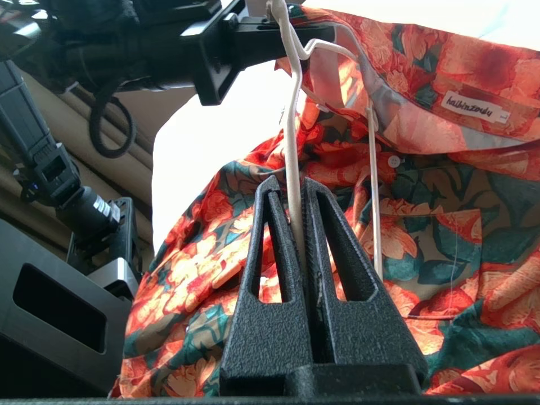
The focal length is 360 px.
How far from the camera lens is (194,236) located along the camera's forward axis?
21.64 inches

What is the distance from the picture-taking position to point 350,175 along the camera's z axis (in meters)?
0.405

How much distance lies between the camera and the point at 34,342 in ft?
1.216

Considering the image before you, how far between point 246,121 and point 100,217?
349 mm

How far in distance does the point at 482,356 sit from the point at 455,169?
0.174 meters

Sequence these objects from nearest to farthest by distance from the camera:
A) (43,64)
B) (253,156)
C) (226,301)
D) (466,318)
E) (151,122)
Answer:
(466,318)
(43,64)
(226,301)
(253,156)
(151,122)

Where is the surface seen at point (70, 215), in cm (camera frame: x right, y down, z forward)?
(-38.4, 2.5, 69.1)

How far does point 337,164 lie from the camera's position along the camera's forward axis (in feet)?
1.366

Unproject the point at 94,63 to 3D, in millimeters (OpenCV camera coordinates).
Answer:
(-140, -111, 287)

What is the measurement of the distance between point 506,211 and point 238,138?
44.7 cm

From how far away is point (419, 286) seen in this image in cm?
30.9

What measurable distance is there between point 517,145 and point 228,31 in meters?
0.243

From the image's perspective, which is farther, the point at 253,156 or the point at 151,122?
the point at 151,122

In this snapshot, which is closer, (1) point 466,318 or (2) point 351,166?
(1) point 466,318

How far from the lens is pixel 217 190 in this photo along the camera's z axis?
55.7 centimetres

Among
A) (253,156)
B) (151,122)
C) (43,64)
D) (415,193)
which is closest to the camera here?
(43,64)

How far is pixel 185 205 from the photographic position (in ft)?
1.959

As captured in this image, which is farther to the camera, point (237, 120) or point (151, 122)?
point (151, 122)

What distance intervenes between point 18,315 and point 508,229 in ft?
1.538

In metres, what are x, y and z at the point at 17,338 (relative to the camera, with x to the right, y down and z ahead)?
(-0.251, 0.135, 0.355)

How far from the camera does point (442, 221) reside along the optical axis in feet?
1.078

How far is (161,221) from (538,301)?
565 mm

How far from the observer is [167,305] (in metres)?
0.468
